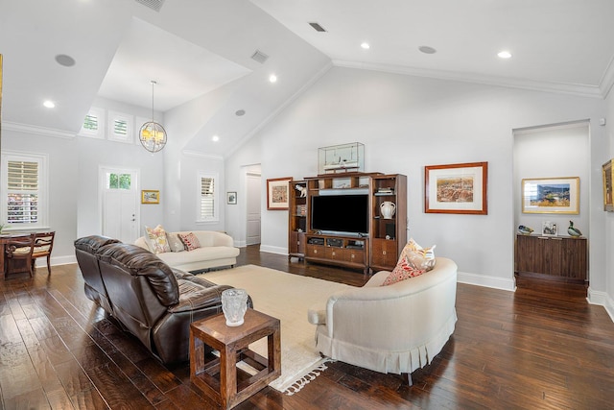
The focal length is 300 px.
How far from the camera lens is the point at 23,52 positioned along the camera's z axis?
4457mm

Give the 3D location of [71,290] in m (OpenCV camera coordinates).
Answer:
(-3.46, 1.25, 4.45)

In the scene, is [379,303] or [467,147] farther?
[467,147]

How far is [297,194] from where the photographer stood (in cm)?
692

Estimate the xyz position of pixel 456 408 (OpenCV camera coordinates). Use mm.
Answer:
(957, 1305, 1943)

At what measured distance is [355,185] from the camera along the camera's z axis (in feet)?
19.9

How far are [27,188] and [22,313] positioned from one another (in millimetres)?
3723

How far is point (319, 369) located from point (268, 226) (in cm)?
574

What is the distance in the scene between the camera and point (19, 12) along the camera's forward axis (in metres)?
3.88

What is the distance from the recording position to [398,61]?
17.1ft

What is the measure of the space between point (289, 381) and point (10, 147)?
23.3ft

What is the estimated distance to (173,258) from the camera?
5109 millimetres

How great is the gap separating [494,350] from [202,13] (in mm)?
5531

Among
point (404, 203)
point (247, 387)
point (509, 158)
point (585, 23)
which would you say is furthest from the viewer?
point (404, 203)

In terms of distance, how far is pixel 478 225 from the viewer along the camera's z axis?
4.87 meters

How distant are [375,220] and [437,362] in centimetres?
332

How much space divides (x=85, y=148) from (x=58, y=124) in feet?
3.80

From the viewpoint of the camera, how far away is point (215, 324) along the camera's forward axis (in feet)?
6.95

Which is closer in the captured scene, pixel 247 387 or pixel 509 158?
pixel 247 387

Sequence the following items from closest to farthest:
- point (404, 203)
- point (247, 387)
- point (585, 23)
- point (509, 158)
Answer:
1. point (247, 387)
2. point (585, 23)
3. point (509, 158)
4. point (404, 203)

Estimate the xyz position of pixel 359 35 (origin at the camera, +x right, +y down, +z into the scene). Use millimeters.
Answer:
(783, -2543, 4535)

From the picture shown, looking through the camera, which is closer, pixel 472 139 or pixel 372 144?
pixel 472 139

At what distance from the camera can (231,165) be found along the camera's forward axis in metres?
8.98
